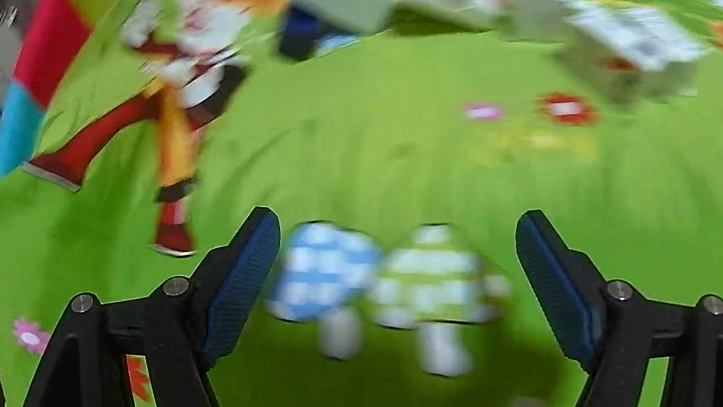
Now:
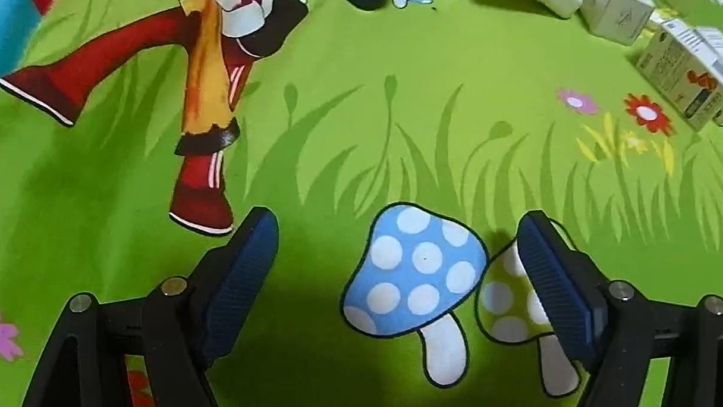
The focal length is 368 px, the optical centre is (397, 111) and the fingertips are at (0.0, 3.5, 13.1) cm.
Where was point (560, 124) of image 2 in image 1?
[463, 136]
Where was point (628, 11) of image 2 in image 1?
[545, 11]
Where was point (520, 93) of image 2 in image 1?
[426, 114]
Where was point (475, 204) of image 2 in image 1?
[381, 216]
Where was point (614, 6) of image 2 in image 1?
[529, 10]
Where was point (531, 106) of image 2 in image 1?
[435, 124]
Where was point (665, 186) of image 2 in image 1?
[584, 177]
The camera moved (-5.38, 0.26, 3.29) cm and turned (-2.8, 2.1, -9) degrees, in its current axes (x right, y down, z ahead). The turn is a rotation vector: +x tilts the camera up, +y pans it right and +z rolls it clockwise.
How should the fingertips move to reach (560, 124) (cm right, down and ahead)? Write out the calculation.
Match in image 1: (463, 136)
Lens distortion: too large to triangulate
Estimated depth ≈ 17.1 cm
Right of the camera ≈ 8.2 cm
Down from the camera ≈ 0.7 cm
Offset = (right, down, depth) - fingertips = (8.2, 0.7, 17.1) - (0.0, 3.5, 13.1) = (8.2, -2.8, 4.0) cm
Between the fingers? no
